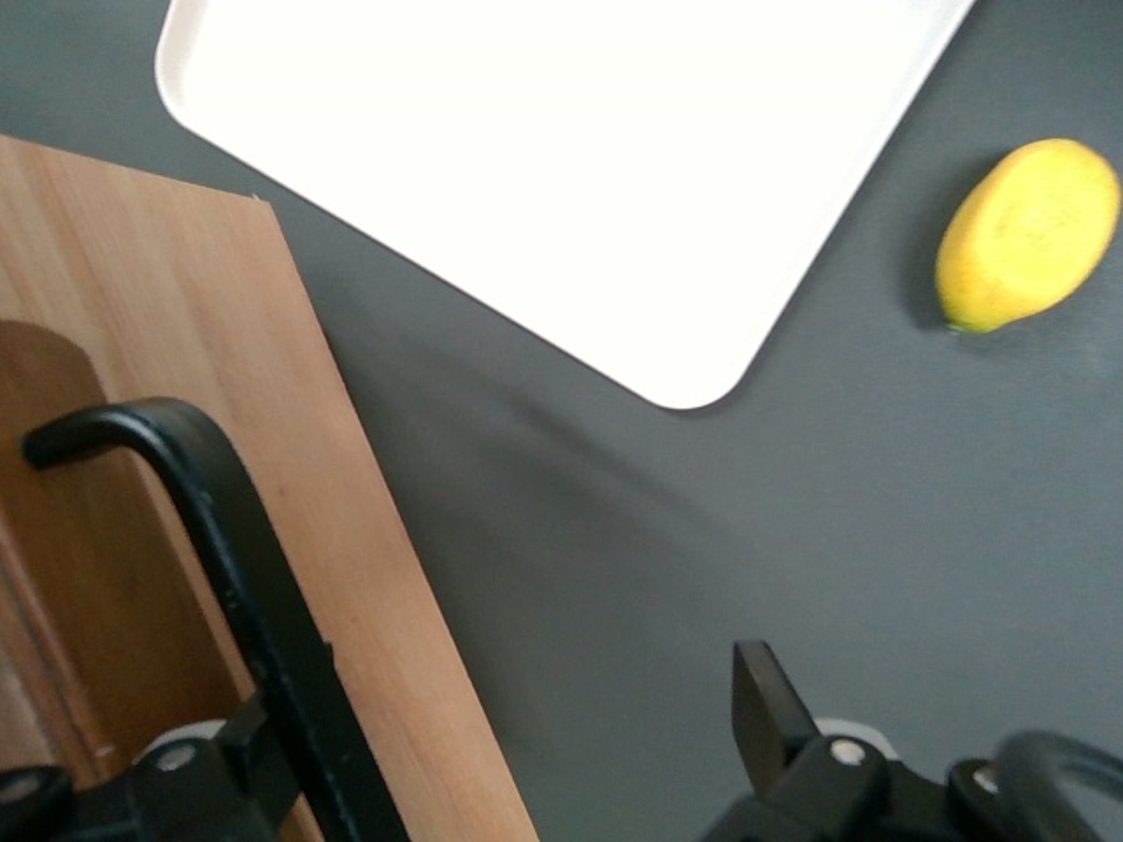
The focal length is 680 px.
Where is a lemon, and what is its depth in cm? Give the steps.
Location: (1030, 232)
Edge pixels: (974, 189), (1074, 289)
Span in pixels = √((1074 - 974)² + (289 - 189)²) = 141 px
Actual span ≈ 5.9 cm
Depth = focal length · actual span / span in pixels = 680 · 5.9 / 141 = 28.5 cm
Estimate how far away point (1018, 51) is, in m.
0.302
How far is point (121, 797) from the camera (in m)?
0.094
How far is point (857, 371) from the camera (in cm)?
34.3
